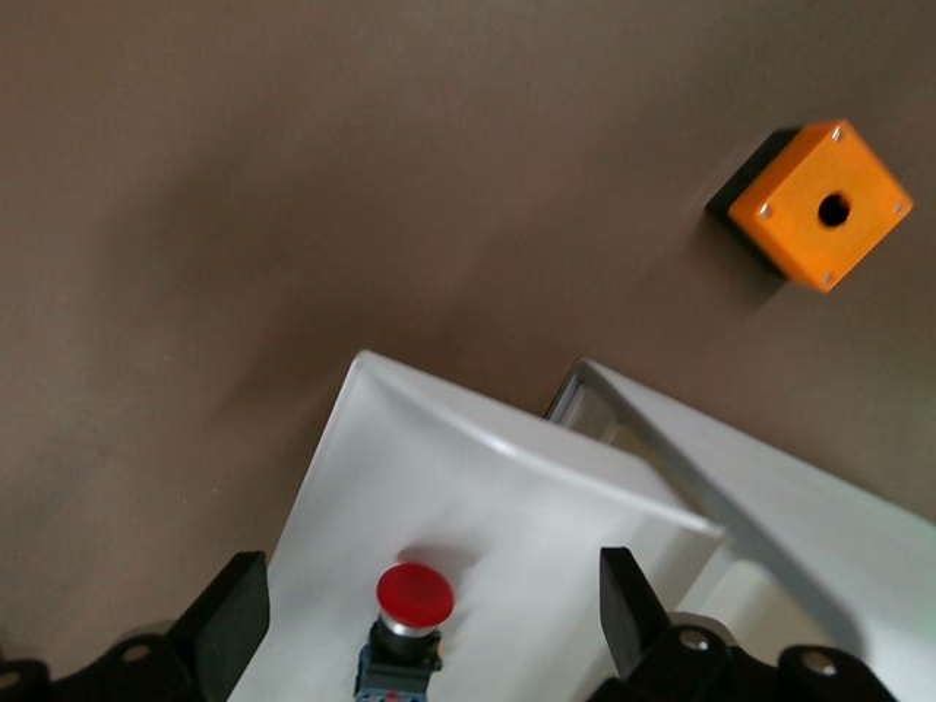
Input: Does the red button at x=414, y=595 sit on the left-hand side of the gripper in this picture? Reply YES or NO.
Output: YES
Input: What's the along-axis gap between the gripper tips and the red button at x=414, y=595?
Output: I'd say 10.9 centimetres.
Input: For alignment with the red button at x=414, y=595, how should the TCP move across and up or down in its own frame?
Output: You'd move 1.6 centimetres to the left and 7.4 centimetres down.
